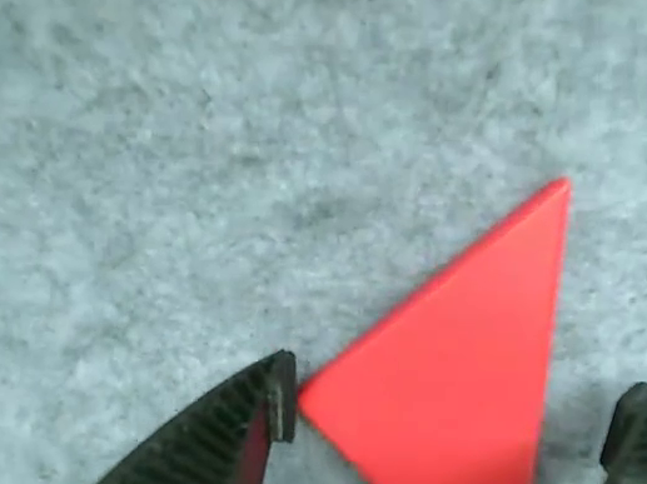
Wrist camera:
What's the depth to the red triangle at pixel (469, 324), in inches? 4.3 inches
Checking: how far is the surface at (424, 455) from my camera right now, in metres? 0.118 metres
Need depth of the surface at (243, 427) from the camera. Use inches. 3.8 inches
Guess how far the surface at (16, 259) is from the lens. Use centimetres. 11.8 centimetres
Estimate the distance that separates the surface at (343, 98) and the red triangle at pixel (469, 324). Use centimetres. 5.0 centimetres
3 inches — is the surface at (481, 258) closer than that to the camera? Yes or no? no
